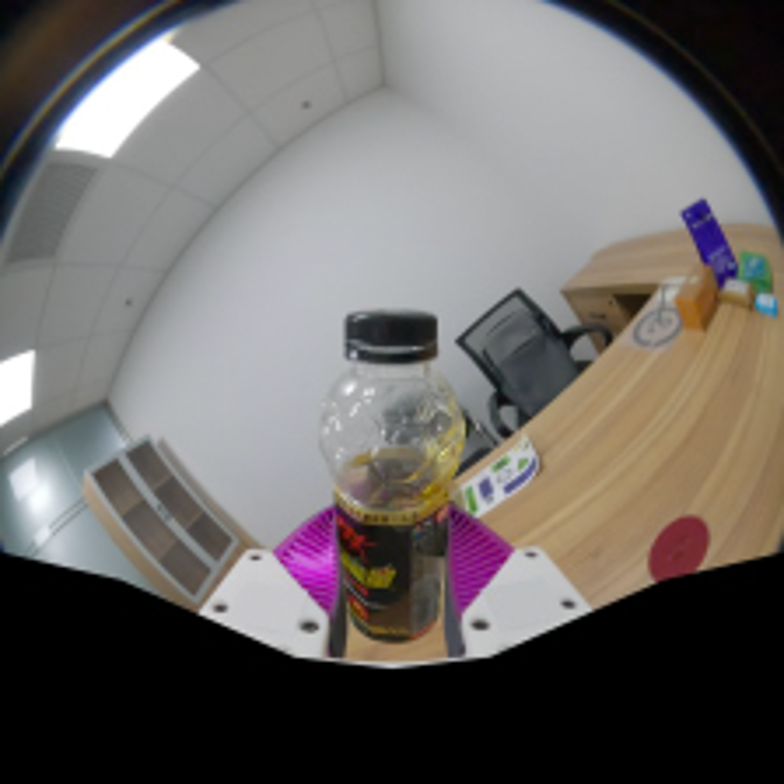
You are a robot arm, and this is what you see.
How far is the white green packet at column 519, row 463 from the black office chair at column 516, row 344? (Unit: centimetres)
77.7 centimeters
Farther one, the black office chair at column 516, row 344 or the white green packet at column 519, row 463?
The black office chair
